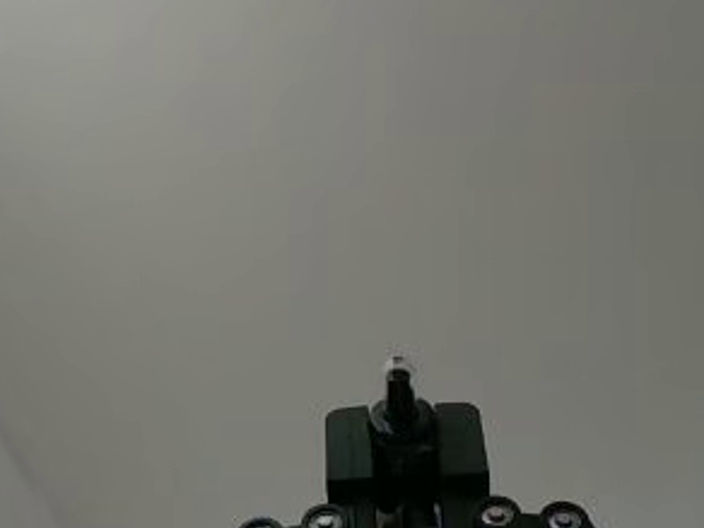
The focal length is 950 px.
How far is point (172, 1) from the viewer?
2.010ft

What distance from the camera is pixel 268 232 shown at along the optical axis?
0.681 metres

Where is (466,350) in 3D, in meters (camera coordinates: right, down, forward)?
(0.076, 0.056, 0.637)

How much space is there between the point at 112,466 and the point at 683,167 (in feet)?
2.235

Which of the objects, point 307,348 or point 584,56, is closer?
point 584,56

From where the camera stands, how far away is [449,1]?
0.504m

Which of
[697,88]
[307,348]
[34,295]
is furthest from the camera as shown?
[34,295]

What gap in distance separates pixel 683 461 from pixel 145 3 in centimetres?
45.1

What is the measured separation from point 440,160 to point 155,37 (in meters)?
0.221

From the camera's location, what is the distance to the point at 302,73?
586 mm

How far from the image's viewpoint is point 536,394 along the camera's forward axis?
0.623 m

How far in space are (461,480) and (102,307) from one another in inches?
28.15

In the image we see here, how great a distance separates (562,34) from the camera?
47.9cm

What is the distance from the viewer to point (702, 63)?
44.7 cm

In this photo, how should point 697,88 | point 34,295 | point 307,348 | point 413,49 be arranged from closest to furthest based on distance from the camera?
point 697,88 < point 413,49 < point 307,348 < point 34,295

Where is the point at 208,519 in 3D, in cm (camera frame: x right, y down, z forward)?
(-13.3, 23.5, 92.0)

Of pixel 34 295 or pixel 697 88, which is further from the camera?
pixel 34 295

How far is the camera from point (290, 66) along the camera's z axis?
1.927 ft

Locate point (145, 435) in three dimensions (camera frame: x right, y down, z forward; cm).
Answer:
(-19.0, 15.6, 90.7)

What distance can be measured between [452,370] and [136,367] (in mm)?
329

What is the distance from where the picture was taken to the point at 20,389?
98.1cm

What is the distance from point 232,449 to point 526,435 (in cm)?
29.6
